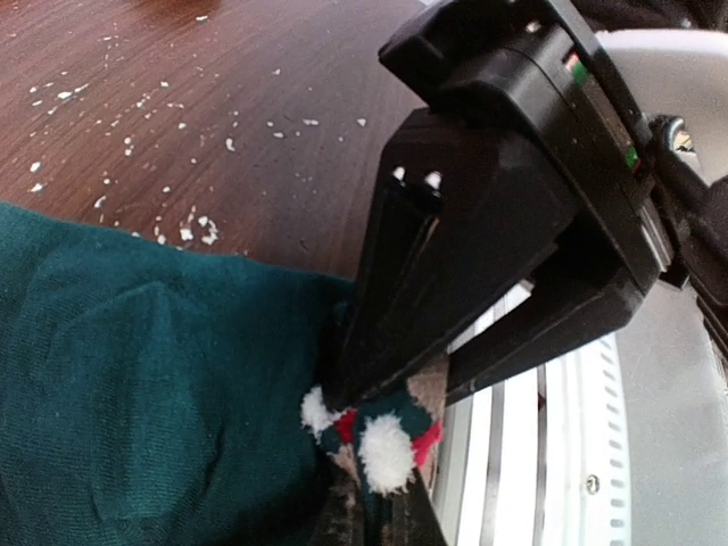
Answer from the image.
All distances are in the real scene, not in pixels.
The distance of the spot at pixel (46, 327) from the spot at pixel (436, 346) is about 9.0 centimetres.
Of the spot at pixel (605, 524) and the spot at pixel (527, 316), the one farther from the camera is the spot at pixel (605, 524).
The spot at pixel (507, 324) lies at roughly 9.4 centimetres from the camera.
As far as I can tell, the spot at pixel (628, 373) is 21.1 centimetres from the camera.
